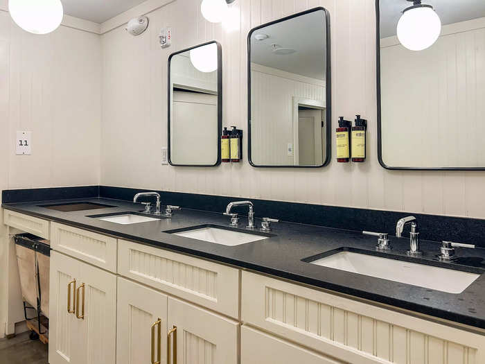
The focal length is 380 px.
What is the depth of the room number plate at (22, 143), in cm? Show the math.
Endpoints: (23, 131), (23, 155)
Actual span ≈ 17.2 cm
Apparent span = 155 - 131 = 24 px
Depth = focal length · actual span / apparent span = 380 · 17.2 / 24 = 272.3 cm
